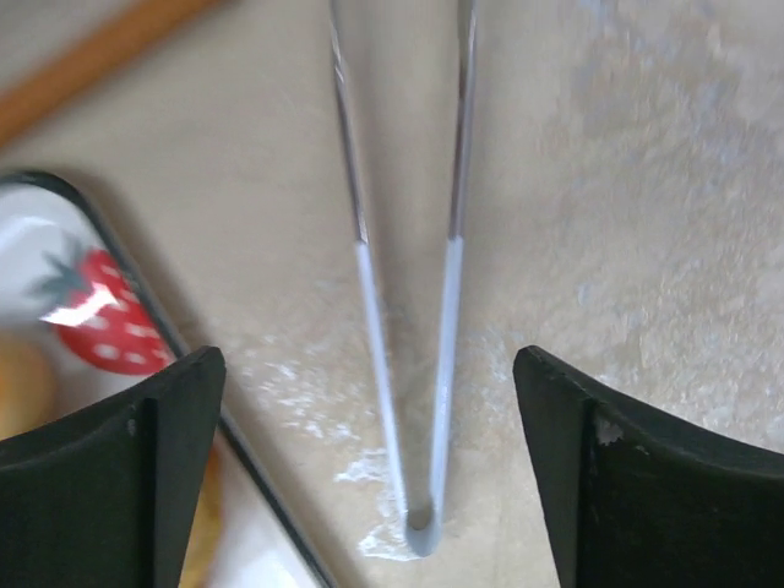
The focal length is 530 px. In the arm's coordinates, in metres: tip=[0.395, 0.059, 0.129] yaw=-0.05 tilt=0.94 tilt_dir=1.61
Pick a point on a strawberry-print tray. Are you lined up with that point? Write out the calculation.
Strawberry-print tray: at (20, 266)
Going straight down, the gripper lands at: (401, 342)
Gap right in the picture ~ -0.195 m
Gap up in the picture ~ 0.038 m
Picture right, in the arm's axes = (cos(yaw), sin(yaw)) = (cos(-0.05), sin(-0.05)) = (0.999, -0.050)
Picture up, in the arm's axes = (-sin(yaw), cos(yaw)) = (0.050, 0.999)
Move = gap right * picture right + gap up * picture up = -0.195 * (0.999, -0.050) + 0.038 * (0.050, 0.999) = (-0.193, 0.048) m
Goal = tip + move = (0.395, 0.059) + (-0.193, 0.048) = (0.202, 0.107) m
Length of the move = sqrt((-0.193)**2 + 0.048**2) = 0.199 m
Lined up (within 0.02 m)? 0.199 >= 0.02, so no
